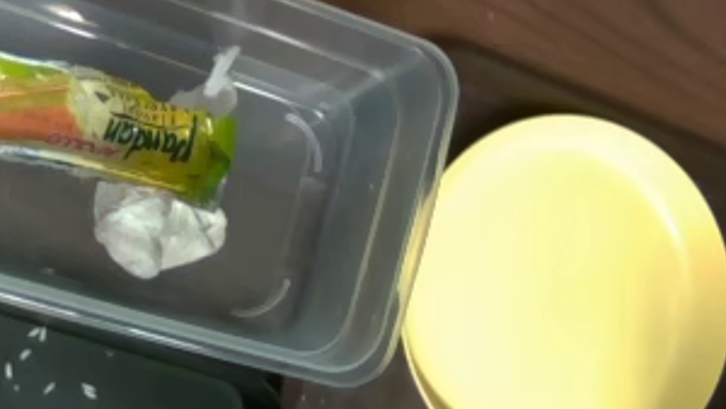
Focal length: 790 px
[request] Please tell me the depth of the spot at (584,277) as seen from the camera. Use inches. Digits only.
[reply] 17.4
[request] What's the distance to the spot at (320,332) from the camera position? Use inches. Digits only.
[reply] 12.7
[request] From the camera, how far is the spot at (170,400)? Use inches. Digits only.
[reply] 14.1
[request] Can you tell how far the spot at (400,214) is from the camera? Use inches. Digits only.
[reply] 12.2
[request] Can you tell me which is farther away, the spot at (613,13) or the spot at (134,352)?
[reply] spot at (613,13)
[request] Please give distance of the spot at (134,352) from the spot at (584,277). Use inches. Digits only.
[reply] 9.4
